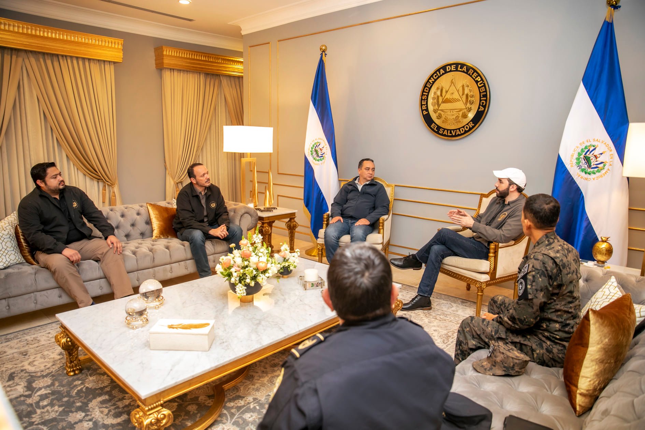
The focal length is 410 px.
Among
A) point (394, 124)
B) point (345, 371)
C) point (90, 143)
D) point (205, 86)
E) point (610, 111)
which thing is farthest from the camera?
point (205, 86)

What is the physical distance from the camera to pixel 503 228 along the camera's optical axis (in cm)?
328

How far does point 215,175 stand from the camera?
22.8 feet

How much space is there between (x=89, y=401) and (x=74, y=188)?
2.03 m

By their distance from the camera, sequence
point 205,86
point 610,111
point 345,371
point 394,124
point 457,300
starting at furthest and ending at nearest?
point 205,86 > point 394,124 > point 457,300 > point 610,111 > point 345,371

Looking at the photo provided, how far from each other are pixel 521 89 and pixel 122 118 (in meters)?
5.04

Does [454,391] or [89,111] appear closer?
[454,391]

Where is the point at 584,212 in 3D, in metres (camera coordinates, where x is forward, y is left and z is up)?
(3.21, -2.03, 0.02)

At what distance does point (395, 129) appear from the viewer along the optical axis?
4.56 metres

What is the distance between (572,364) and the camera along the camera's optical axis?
1.59 m

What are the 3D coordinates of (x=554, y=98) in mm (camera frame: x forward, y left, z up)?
(3520, -1965, 986)

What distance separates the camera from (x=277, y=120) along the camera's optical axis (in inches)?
229

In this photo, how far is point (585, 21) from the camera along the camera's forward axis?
10.9 ft

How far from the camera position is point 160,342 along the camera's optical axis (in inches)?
77.6

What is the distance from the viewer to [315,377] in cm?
89

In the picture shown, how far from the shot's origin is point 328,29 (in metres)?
5.04

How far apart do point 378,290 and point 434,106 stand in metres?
3.59

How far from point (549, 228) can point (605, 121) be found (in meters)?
1.65

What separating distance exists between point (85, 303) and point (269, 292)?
4.83 feet

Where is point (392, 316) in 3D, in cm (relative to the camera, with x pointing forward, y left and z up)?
(102, -17, -25)

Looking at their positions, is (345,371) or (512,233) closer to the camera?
(345,371)

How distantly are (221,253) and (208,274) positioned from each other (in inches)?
10.9

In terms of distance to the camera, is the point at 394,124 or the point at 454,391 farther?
the point at 394,124
